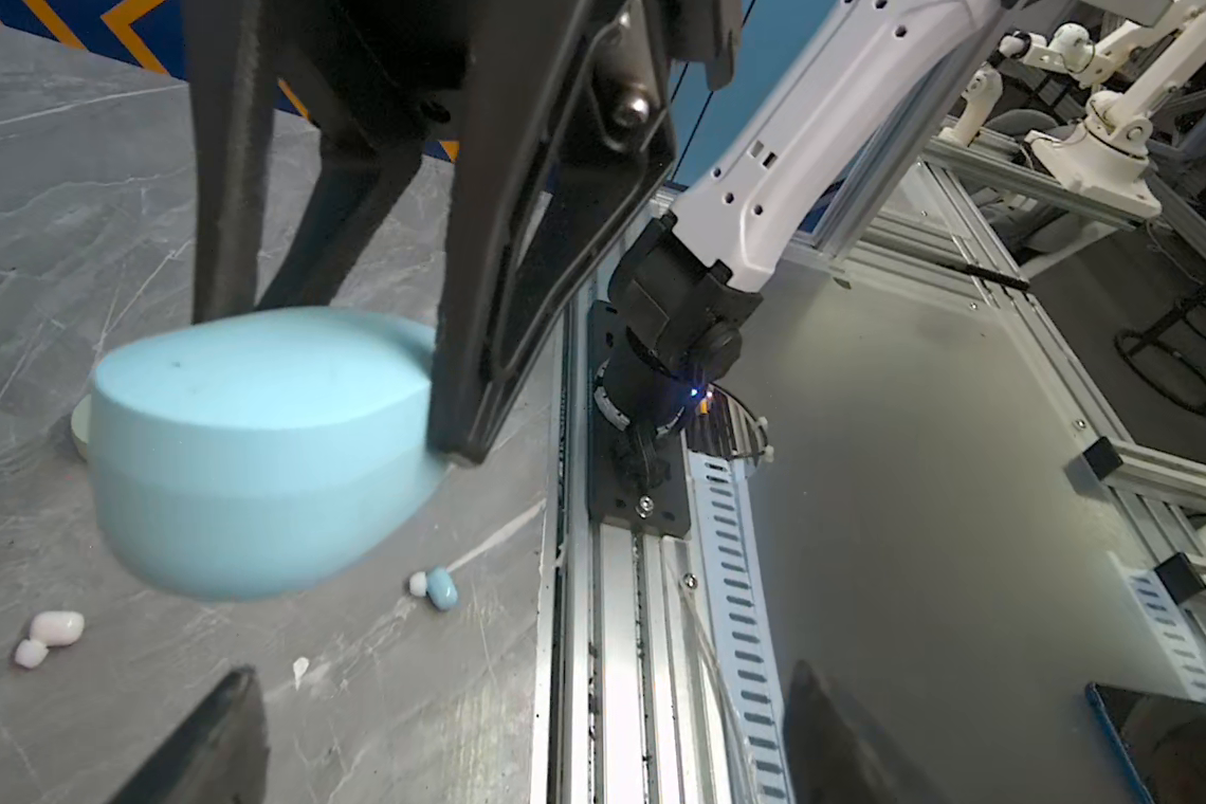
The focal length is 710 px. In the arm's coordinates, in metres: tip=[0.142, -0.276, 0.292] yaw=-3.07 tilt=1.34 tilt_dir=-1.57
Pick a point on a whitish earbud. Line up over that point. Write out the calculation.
Whitish earbud: pixel (48, 635)
Spot straight below the gripper: below the image
Gap right in the image ≈ -0.153 m
Gap up in the image ≈ 0.114 m
Image right, in the arm's axes = (cos(yaw), sin(yaw)) = (cos(-3.07), sin(-3.07)) = (-0.997, -0.072)
Image up, in the arm's axes = (-sin(yaw), cos(yaw)) = (0.072, -0.997)
Move = gap right × image right + gap up × image up = -0.153 × (-0.997, -0.072) + 0.114 × (0.072, -0.997) = (0.161, -0.103) m
New position = tip + move = (0.142, -0.276) + (0.161, -0.103) = (0.303, -0.379) m
Length of the move = √(0.161² + (-0.103)²) = 0.191 m
Lined up before moving (within 0.02 m)? 0.191 ≥ 0.02, so no
